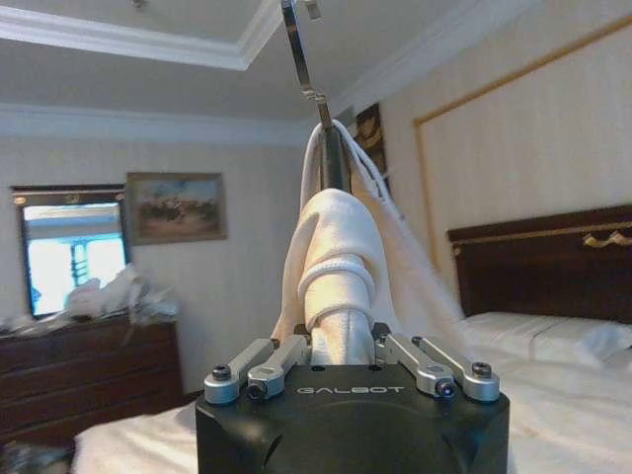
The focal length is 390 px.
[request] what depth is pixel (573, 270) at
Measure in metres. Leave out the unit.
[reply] 1.893
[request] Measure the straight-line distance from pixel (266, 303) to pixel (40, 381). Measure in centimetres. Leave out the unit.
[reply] 183.1
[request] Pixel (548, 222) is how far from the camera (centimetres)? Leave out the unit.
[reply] 196.5
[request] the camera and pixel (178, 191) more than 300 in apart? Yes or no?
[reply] no
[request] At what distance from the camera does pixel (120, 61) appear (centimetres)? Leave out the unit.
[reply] 243.5
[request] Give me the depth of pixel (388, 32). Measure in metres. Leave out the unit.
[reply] 2.510
